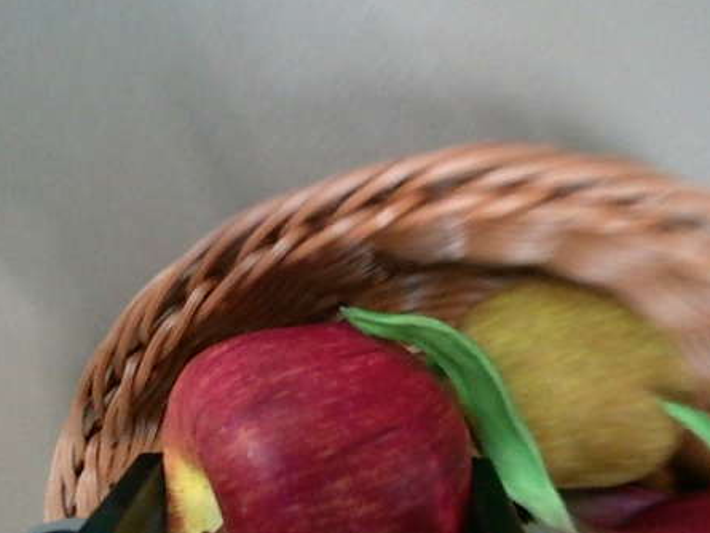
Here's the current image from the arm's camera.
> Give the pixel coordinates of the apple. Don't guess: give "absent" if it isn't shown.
[318, 493]
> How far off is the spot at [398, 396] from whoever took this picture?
Looks like 13 centimetres.
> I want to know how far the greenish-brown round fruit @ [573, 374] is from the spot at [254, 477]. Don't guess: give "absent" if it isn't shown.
It's about 9 centimetres.
